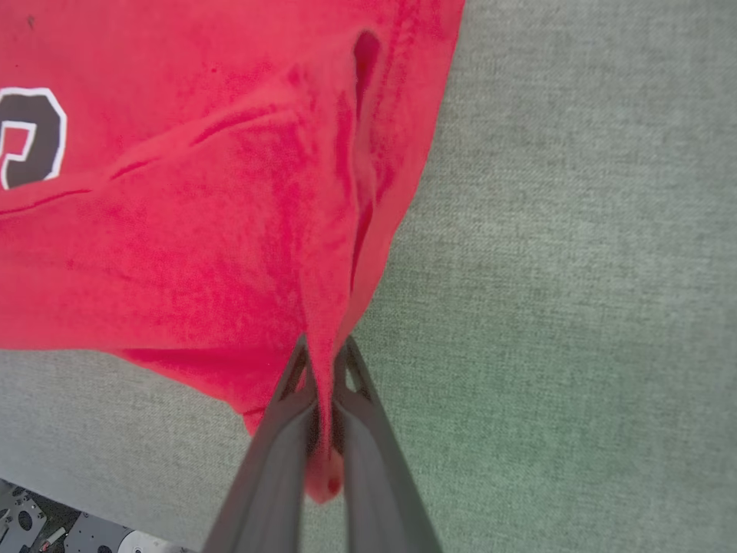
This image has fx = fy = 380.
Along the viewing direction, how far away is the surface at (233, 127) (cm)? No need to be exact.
11 cm
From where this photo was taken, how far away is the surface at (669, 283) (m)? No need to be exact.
0.11 m
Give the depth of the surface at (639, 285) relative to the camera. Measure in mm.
109 mm
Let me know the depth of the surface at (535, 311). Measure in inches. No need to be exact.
4 in
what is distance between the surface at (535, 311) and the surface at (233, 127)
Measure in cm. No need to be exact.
10 cm
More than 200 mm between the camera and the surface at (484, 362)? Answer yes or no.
no
